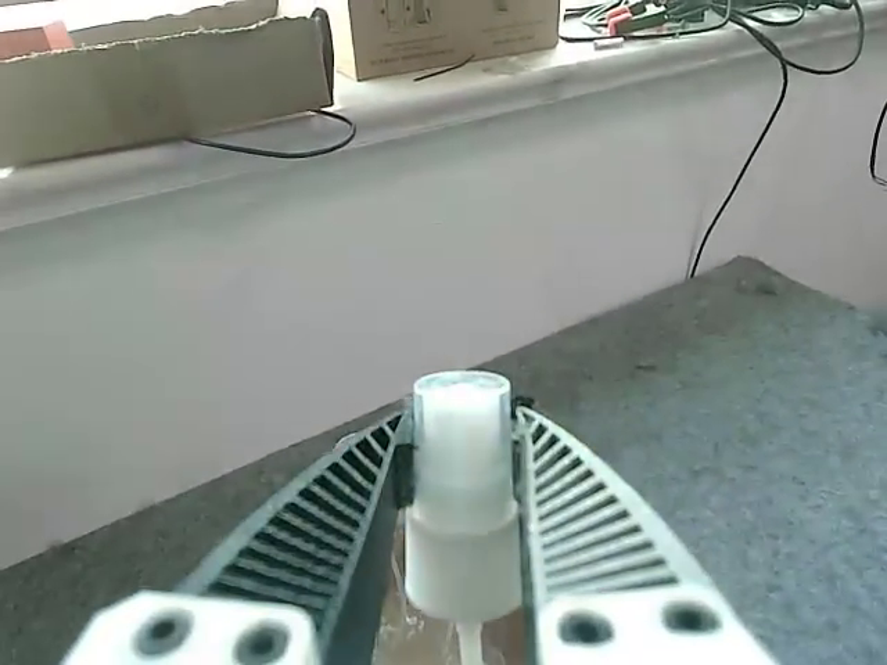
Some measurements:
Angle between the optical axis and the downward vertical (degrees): 58
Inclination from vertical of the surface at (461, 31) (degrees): 3
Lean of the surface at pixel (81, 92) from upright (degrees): 11
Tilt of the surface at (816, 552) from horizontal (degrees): 0
